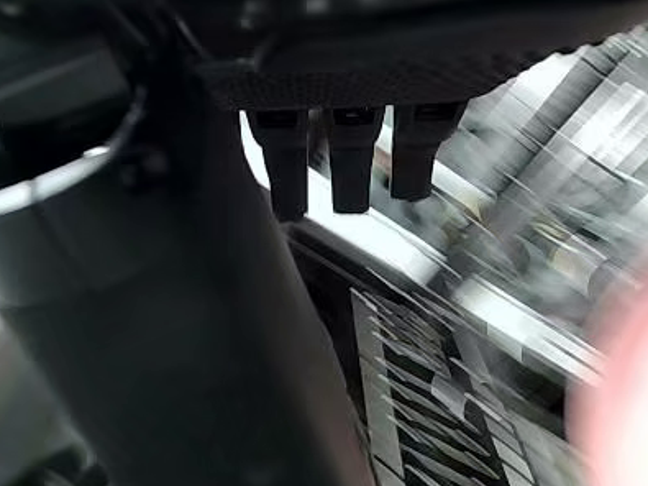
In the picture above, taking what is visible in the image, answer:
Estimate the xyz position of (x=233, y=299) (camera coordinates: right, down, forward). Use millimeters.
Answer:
(-12, 7, 63)

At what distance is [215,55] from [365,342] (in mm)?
397

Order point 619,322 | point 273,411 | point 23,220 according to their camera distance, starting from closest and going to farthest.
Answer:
point 23,220 → point 273,411 → point 619,322

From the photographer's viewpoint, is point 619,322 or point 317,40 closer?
point 317,40

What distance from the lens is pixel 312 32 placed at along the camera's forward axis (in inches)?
2.12

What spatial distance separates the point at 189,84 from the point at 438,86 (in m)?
0.04

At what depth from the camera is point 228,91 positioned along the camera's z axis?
0.07 metres

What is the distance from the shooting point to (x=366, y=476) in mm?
96

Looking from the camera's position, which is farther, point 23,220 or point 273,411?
point 273,411

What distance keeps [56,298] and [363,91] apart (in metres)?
0.05

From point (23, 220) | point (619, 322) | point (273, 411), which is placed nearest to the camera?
point (23, 220)

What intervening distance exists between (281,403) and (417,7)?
0.05 m

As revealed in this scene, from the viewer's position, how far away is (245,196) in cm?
6.3

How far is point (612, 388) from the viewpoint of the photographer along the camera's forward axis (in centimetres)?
21.9

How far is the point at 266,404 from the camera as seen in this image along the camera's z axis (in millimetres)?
71

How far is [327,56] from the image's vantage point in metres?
0.06

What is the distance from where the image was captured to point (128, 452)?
65 mm

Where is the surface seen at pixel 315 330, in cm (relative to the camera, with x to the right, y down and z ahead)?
(-0.2, 1.4, 8.0)

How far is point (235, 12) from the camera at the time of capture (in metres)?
0.05

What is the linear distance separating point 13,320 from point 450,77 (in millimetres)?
64

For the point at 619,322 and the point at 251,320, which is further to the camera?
the point at 619,322

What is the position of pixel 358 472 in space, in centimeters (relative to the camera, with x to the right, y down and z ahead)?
(0.6, 4.2, 9.2)
